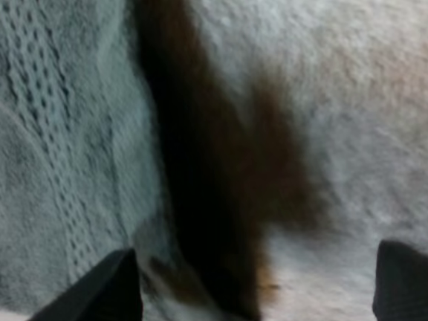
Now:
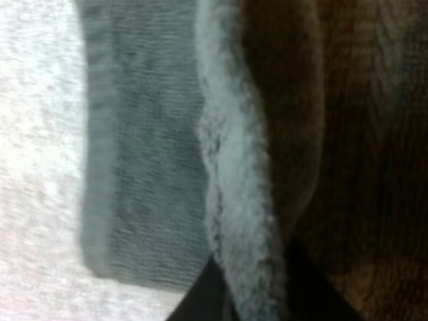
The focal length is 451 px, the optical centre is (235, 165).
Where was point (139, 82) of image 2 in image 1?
out of view
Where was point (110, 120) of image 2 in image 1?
out of view
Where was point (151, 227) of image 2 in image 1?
out of view
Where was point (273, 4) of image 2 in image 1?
out of view
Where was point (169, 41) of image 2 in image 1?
out of view
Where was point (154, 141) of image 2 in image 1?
out of view
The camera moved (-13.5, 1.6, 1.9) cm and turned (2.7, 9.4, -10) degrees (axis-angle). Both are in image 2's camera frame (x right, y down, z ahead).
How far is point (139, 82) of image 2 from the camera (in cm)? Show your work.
Match in image 1: out of view, so can't triangulate
Estimated depth ~ 14.3 cm
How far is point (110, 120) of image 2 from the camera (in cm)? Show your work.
Match in image 1: out of view, so can't triangulate
Estimated depth ~ 15.0 cm
